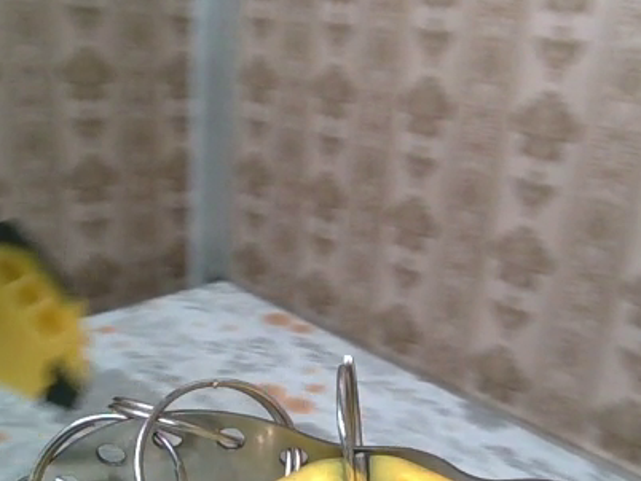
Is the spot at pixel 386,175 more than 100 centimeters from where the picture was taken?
no
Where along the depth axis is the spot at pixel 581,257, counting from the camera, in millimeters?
about 590 millimeters
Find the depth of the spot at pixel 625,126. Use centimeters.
about 54.3 centimeters
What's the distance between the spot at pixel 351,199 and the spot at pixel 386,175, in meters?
about 0.066 meters
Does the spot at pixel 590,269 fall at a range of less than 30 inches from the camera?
yes
